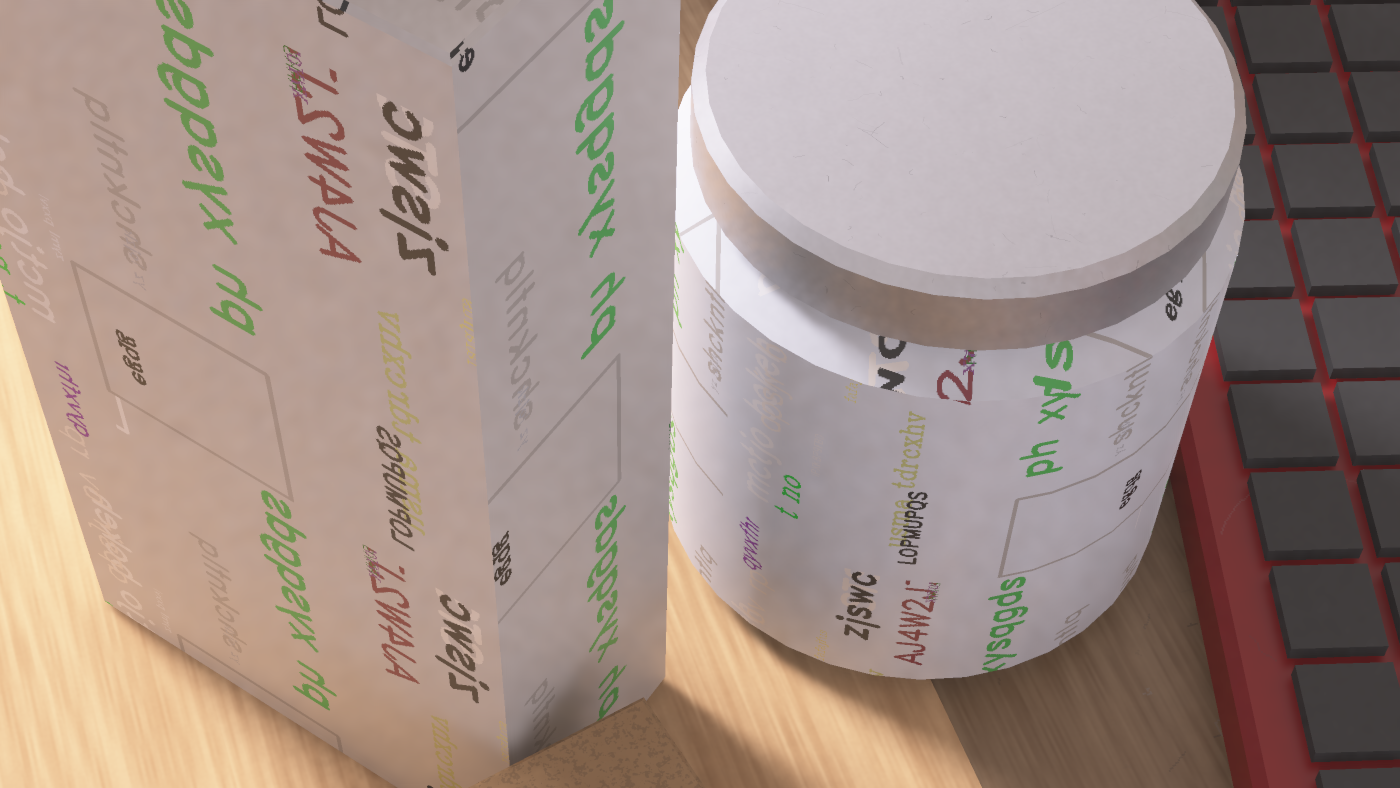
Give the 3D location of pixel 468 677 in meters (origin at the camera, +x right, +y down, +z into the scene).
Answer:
(-0.033, 0.040, 0.336)

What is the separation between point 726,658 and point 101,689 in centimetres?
10.4

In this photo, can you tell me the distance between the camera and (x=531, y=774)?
34.3cm

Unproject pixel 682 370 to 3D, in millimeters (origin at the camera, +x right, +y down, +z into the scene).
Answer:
(-3, -4, 371)

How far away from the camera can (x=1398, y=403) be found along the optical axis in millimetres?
416

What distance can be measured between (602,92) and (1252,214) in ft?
0.686

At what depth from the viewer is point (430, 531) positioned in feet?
1.021

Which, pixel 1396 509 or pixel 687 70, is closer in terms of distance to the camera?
pixel 1396 509

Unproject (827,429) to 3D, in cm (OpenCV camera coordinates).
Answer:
(1.8, 0.5, 34.5)

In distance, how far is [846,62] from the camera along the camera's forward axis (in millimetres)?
343

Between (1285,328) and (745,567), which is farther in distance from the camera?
(1285,328)

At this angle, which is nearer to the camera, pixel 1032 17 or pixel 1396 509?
pixel 1032 17

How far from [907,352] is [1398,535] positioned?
0.377 ft

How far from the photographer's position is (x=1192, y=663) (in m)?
0.403

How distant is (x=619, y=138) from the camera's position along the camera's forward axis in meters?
0.279

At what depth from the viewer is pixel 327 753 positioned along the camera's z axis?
38.7 cm

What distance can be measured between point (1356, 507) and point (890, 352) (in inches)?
4.56

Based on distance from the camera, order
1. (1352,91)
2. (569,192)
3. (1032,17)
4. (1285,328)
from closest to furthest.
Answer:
1. (569,192)
2. (1032,17)
3. (1285,328)
4. (1352,91)

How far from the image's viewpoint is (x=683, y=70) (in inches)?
19.12

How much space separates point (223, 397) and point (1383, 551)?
19.6 cm

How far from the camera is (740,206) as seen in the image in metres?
0.331

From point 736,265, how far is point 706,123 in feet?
0.068

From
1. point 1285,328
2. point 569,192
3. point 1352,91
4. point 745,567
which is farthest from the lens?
point 1352,91
